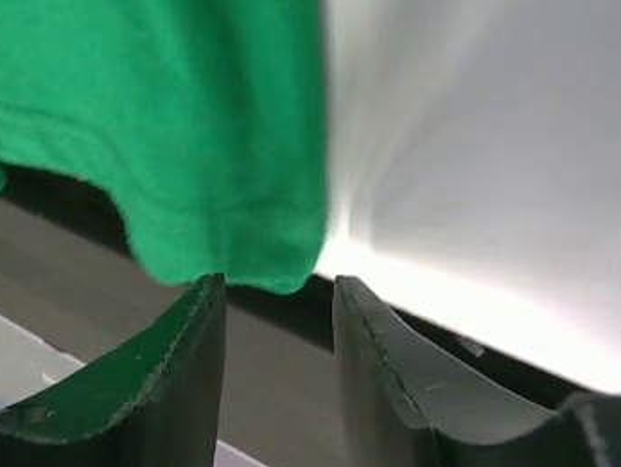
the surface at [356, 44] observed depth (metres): 0.143
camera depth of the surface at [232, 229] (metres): 0.172
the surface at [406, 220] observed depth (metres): 0.177
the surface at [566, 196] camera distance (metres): 0.145
